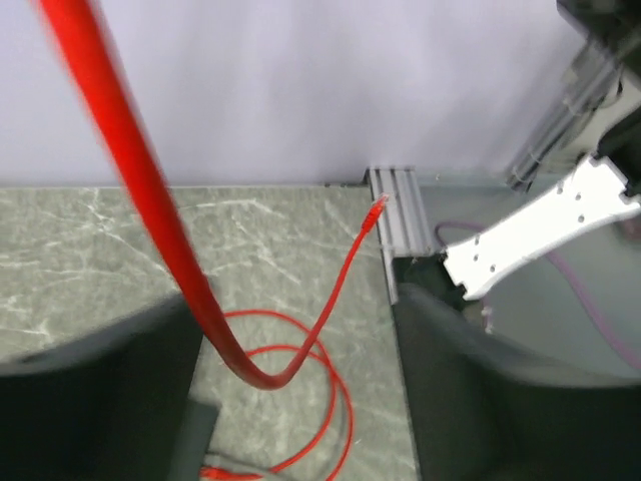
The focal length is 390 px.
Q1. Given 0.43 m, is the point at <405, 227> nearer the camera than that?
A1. Nope.

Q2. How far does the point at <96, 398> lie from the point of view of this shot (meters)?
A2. Approx. 0.076 m.

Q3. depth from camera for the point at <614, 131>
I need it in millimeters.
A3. Approx. 370 mm.

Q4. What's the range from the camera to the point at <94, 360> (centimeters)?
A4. Approx. 7.5 cm.

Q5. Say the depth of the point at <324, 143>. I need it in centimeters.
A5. Approx. 67.7 cm.

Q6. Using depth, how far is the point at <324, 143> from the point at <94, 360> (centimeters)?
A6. Approx. 63.4 cm.

